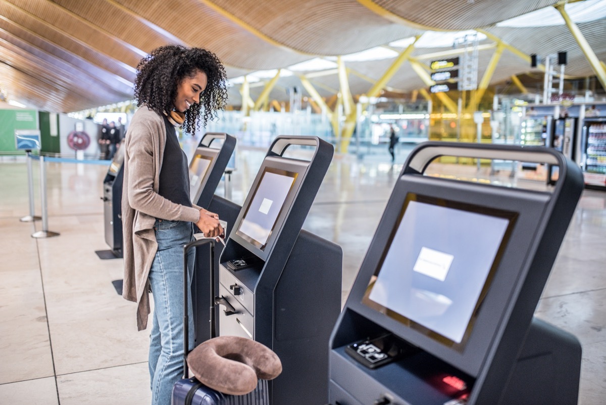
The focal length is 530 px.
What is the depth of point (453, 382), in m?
1.39
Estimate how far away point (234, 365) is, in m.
1.68
